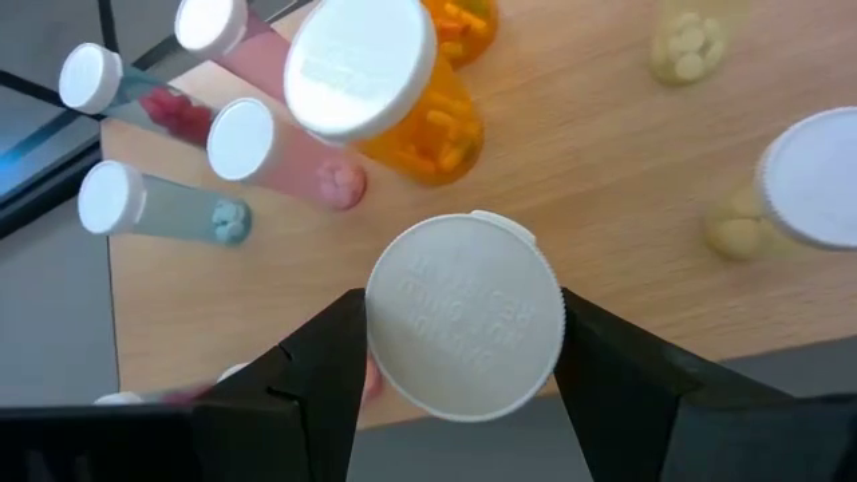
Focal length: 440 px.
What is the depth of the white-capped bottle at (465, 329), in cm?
9.3
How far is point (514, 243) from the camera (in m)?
0.092
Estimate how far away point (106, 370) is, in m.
0.298
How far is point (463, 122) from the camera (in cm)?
15.7
